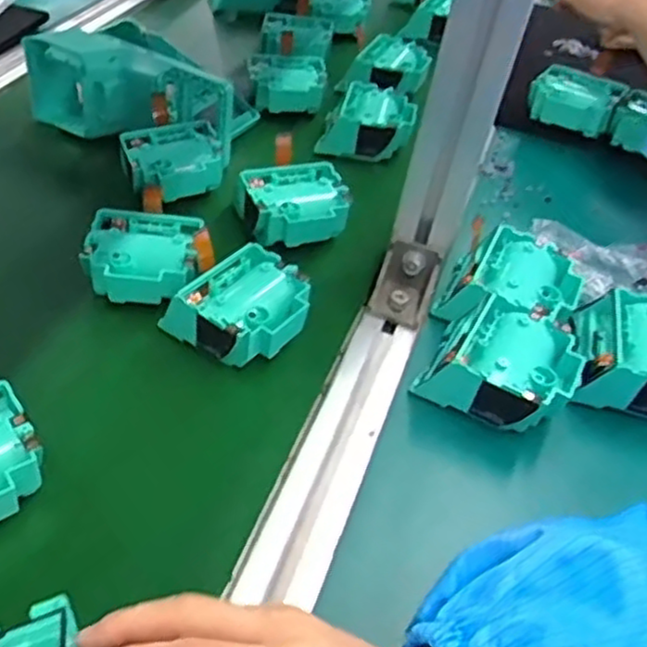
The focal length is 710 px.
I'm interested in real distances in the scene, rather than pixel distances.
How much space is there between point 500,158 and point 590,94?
0.103 meters

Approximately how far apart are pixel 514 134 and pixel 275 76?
0.232m

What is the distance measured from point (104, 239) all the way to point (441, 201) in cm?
22.3

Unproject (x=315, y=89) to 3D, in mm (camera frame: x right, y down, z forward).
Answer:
(-9, -217, 659)

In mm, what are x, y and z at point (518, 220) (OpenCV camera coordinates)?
(154, -83, 592)

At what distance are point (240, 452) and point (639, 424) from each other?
23.9 centimetres

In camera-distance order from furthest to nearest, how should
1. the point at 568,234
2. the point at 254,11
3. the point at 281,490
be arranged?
1. the point at 254,11
2. the point at 568,234
3. the point at 281,490

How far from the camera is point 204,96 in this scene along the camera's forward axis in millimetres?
570

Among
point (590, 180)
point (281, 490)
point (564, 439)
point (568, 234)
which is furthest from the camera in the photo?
point (590, 180)

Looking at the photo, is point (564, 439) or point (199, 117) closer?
point (564, 439)

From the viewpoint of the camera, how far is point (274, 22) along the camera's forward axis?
0.754 meters

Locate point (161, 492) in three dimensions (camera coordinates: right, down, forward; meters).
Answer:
(-0.089, 0.092, 0.383)

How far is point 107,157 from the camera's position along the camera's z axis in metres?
0.615

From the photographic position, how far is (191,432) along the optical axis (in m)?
0.405

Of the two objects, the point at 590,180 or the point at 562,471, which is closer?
the point at 562,471

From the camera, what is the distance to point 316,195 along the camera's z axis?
1.746ft

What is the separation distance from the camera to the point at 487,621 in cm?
29.2

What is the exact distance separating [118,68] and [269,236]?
0.662 ft

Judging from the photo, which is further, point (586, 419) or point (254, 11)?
point (254, 11)

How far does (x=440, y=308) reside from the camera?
492mm

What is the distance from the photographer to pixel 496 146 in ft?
2.230

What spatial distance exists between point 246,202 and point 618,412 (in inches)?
11.13

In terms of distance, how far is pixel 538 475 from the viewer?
16.61 inches
